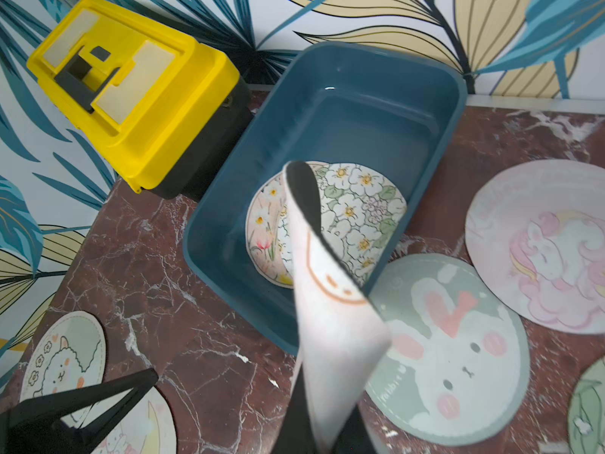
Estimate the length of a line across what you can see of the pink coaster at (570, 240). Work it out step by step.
Real span ≈ 17.9 cm
Edges: (545, 325), (598, 166)
Span in the image = √((598 − 545)² + (325 − 166)²) = 168 px
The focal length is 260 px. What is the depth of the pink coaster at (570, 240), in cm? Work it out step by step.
Distance = focal length × real span ÷ span in the image = 260 × 17.9 ÷ 168 = 27.7 cm
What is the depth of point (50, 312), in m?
0.464
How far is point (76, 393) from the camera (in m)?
0.186
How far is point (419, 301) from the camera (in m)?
0.296
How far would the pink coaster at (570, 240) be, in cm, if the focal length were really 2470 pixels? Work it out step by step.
Distance = focal length × real span ÷ span in the image = 2470 × 17.9 ÷ 168 = 263.2 cm
